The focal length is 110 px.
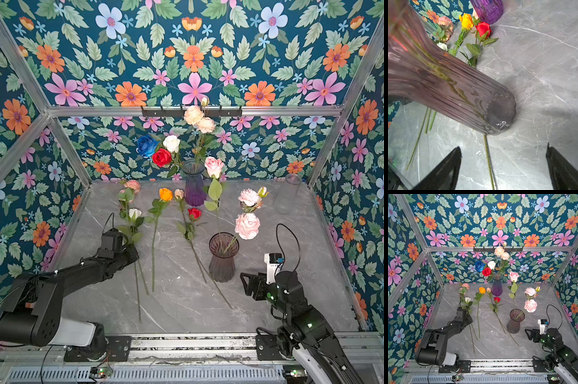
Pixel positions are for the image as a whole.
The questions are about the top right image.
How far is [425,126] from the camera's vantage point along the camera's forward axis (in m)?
0.434

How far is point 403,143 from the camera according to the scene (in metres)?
0.487

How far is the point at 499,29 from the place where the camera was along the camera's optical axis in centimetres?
38.1

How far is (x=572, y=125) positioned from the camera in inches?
5.88

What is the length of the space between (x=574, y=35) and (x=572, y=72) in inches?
3.46

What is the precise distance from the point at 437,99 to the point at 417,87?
0.079 ft

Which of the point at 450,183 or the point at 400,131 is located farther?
the point at 400,131

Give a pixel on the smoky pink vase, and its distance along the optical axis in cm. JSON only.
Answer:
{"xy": [442, 85], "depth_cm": 12.7}

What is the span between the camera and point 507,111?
0.198m

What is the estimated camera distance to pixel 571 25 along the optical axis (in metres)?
0.207

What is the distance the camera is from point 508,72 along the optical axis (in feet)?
0.905

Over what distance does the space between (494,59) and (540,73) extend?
0.160 m

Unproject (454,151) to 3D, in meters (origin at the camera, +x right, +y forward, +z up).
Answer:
(-0.022, 0.096, -0.044)

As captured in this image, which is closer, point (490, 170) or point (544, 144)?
point (544, 144)

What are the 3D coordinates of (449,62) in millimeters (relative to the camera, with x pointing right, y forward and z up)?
(-37, 132, 35)

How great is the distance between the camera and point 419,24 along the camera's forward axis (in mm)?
102

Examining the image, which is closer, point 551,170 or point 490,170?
point 551,170

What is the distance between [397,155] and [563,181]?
1.885 ft
